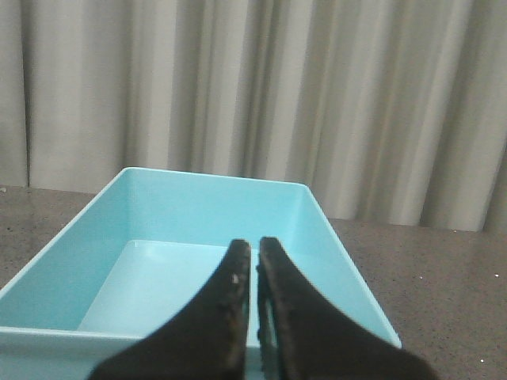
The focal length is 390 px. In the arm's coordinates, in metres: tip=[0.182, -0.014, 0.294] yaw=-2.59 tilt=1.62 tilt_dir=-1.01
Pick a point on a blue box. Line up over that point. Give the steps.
Blue box: pixel (141, 248)
Going straight down, the gripper lands: below the picture
Error right in the picture ≈ -0.103 m
Error up in the picture ≈ 0.348 m
Picture right, in the arm's axes = (cos(yaw), sin(yaw)) = (cos(-2.59), sin(-2.59)) = (-0.852, -0.524)
Picture up, in the arm's axes = (-sin(yaw), cos(yaw)) = (0.524, -0.852)
Move = error right × picture right + error up × picture up = -0.103 × (-0.852, -0.524) + 0.348 × (0.524, -0.852) = (0.270, -0.243) m
New position = tip + move = (0.182, -0.014) + (0.270, -0.243) = (0.452, -0.257) m
Length of the move = √(0.270² + (-0.243)²) = 0.363 m
Lined up before moving (within 0.02 m)? 0.363 ≥ 0.02, so no
